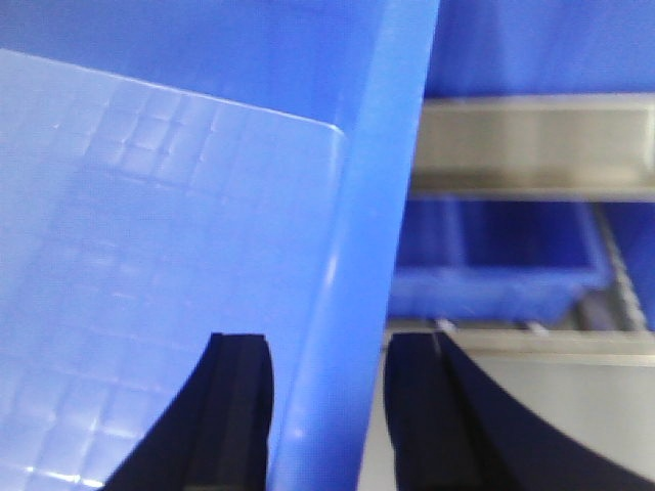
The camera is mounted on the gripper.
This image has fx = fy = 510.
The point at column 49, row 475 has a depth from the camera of 8.6 in.
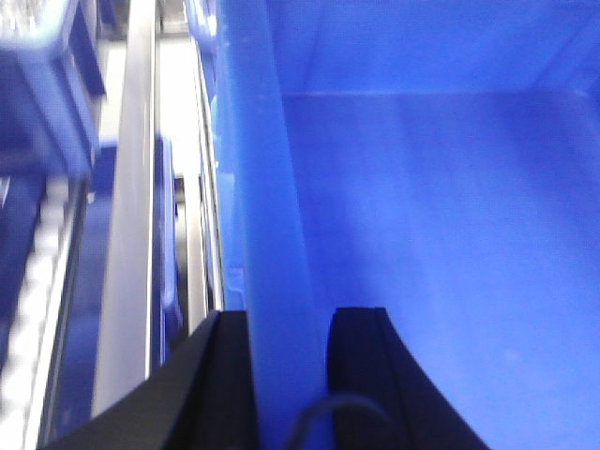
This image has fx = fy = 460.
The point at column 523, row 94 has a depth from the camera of 14.6 in.
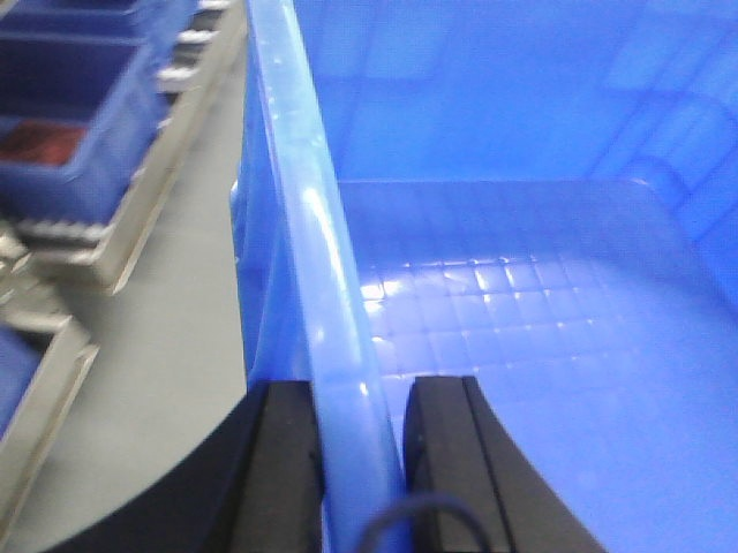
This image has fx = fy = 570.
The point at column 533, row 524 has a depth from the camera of 2.8 in.
